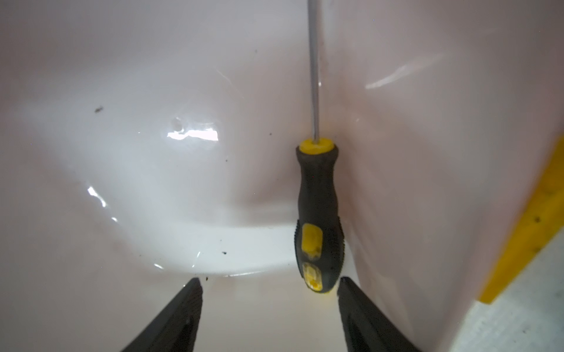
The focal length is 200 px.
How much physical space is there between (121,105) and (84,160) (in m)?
0.03

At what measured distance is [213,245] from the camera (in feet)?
0.41

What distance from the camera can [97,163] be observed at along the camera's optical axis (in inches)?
3.72

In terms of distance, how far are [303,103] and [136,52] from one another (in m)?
0.07

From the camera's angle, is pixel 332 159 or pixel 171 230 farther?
pixel 171 230

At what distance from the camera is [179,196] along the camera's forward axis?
10.7cm

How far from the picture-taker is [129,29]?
0.07m

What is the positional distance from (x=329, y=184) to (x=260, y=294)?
0.294ft

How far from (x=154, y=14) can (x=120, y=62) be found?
2.2 cm

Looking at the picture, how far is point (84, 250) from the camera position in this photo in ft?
0.35

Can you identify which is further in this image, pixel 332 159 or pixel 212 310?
pixel 212 310

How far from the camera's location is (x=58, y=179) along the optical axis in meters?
0.09

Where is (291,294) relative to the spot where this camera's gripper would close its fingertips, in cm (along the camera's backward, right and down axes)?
(-3.8, 1.0, 2.4)

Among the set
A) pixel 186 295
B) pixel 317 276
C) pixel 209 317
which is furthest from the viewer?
pixel 209 317

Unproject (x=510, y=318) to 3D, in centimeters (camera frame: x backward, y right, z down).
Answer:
(-9.4, 11.2, 6.3)

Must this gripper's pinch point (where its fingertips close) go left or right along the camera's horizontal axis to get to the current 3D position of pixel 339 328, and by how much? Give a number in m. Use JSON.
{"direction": "right", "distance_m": 0.039}

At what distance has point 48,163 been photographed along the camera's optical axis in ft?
0.29

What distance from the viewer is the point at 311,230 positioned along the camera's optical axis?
9.8 cm

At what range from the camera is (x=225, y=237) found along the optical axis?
12.4 cm

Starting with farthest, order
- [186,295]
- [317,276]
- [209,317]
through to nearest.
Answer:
[209,317] → [317,276] → [186,295]

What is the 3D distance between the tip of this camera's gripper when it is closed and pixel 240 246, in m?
0.04

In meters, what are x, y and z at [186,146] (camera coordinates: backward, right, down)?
(-0.094, -0.042, -0.013)

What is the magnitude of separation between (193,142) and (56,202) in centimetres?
7.1

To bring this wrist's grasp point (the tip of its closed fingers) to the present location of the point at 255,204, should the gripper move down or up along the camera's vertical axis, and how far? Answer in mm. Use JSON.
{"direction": "up", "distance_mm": 36}

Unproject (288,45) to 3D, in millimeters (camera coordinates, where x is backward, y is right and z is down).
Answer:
(-77, 5, -47)

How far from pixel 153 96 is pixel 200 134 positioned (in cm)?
2.3
